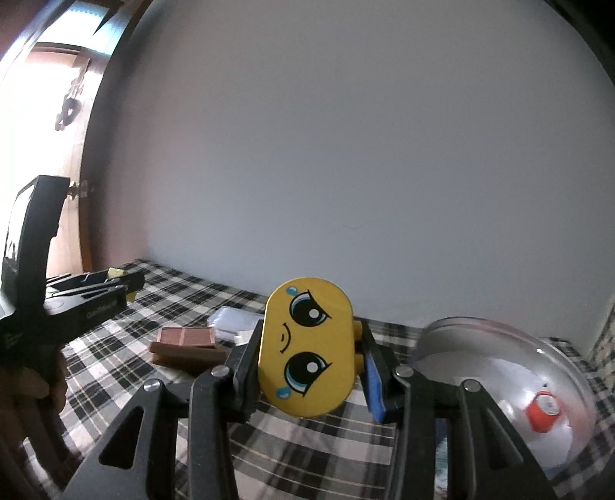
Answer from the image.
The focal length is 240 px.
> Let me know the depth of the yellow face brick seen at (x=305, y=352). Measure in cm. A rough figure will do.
The depth is 8 centimetres.
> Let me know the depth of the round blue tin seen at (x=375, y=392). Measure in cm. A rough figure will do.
The depth is 7 centimetres.
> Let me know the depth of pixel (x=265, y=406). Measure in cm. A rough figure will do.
The depth is 19 centimetres.
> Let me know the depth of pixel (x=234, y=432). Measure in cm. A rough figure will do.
The depth is 15 centimetres.
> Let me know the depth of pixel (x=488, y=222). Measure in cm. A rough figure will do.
The depth is 30 centimetres.
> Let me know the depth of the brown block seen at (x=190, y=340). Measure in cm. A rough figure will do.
The depth is 23 centimetres.
